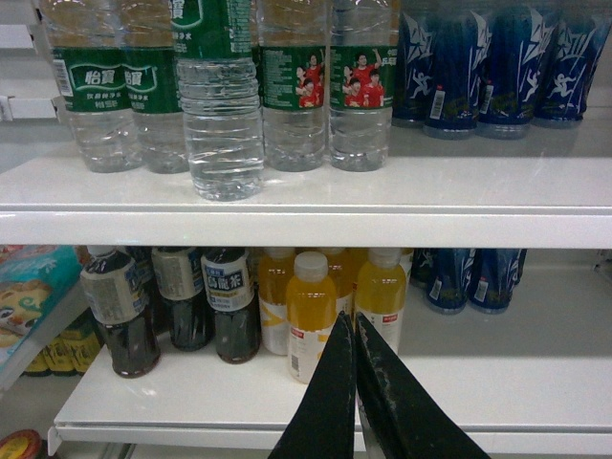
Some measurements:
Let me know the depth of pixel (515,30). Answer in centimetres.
Around 44.5 cm.
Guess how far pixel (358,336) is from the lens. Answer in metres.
Close to 0.089 m.
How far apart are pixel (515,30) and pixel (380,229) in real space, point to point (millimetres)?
About 326 mm apart.
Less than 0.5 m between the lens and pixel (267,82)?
Yes
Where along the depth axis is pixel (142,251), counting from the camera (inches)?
Looks like 20.3 in.
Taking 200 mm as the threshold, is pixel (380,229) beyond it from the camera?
Yes
